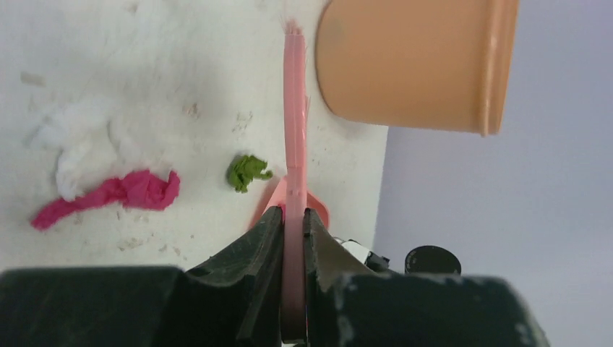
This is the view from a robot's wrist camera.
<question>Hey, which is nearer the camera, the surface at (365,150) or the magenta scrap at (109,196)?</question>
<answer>The magenta scrap at (109,196)</answer>
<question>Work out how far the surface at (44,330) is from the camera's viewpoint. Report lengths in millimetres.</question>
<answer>30mm</answer>
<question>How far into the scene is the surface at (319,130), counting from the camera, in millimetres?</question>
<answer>501mm</answer>
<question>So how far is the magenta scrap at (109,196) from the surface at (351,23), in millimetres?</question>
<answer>364mm</answer>
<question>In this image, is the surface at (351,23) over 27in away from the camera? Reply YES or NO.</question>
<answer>NO</answer>
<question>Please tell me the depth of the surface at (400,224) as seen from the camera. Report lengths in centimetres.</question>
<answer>82.1cm</answer>
